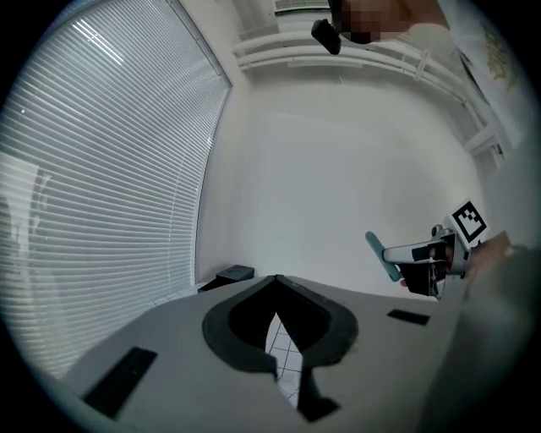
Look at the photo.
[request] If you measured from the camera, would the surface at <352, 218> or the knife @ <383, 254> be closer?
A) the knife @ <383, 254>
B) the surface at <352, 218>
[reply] A
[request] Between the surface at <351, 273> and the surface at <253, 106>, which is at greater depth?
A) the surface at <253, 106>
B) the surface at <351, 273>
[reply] A
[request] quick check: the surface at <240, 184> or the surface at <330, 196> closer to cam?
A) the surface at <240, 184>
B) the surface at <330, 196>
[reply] B
